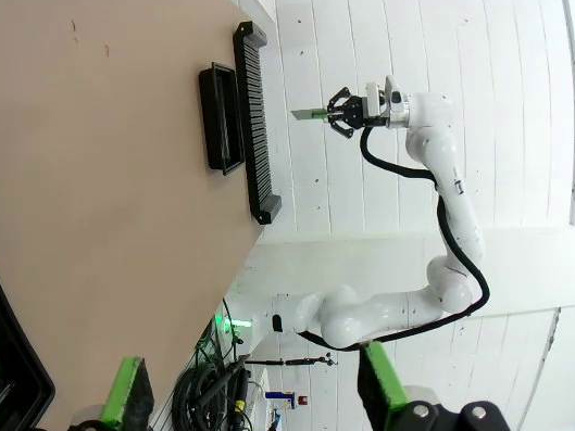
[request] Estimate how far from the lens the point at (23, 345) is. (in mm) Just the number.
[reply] 190
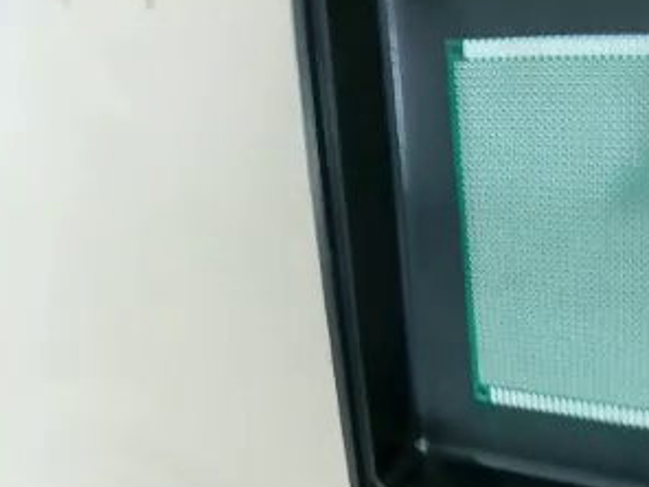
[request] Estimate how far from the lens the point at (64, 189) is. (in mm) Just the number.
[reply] 359
